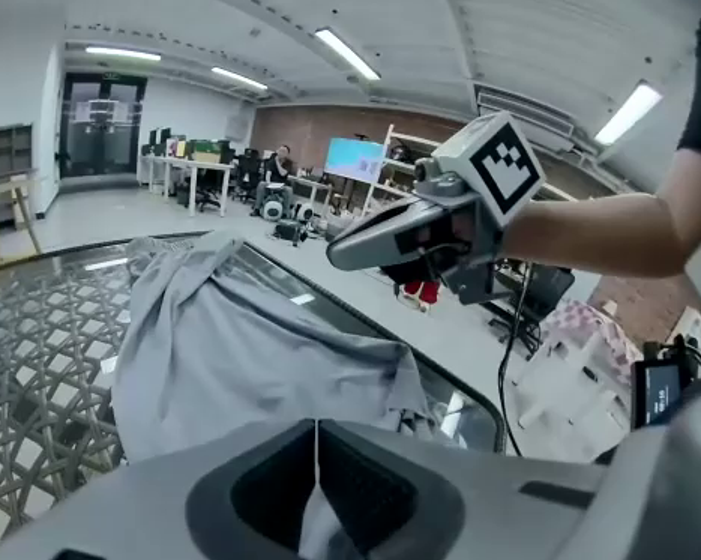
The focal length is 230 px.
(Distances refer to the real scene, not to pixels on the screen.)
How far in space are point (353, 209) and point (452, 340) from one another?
314.4cm

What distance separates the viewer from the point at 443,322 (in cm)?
215.0

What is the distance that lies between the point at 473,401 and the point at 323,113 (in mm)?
5652

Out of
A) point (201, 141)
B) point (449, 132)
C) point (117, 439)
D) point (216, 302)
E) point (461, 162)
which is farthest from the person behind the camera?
point (449, 132)

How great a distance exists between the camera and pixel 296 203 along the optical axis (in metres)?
3.949

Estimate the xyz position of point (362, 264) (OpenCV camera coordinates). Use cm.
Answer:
(1.1, -1.3, 20.1)

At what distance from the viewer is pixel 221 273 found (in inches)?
11.03

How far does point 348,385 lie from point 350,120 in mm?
5215

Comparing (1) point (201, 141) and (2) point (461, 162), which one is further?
(1) point (201, 141)

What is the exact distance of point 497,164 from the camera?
0.150 m

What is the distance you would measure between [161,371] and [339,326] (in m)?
0.217

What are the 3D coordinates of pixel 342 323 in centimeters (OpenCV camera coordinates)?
(-0.9, 5.9, 30.7)

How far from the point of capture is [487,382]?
150.8 cm

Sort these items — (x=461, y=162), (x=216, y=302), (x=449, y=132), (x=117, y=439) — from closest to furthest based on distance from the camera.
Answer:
(x=117, y=439), (x=461, y=162), (x=216, y=302), (x=449, y=132)

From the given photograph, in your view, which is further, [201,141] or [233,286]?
[201,141]

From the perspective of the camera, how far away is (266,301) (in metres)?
0.261

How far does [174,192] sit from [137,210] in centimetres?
120.1

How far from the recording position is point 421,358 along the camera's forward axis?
11.00 inches

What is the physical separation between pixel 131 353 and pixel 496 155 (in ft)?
1.049

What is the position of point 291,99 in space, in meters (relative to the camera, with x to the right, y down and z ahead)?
(-1.173, -4.242, 4.531)

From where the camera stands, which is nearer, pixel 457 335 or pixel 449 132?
pixel 457 335

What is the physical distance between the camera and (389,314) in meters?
1.943

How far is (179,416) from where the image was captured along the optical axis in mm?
104
